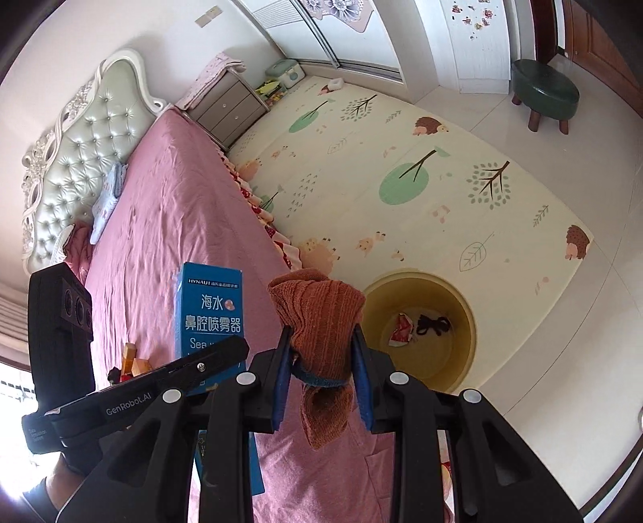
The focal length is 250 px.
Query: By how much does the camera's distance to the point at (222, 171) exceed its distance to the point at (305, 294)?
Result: About 72 centimeters.
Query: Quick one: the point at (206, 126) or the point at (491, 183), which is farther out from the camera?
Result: The point at (206, 126).
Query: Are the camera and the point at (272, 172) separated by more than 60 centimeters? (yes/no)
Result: Yes.
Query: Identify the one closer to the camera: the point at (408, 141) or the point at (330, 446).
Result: The point at (330, 446).
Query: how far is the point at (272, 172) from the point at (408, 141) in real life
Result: About 69 centimeters.
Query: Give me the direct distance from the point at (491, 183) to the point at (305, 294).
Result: About 89 centimeters.
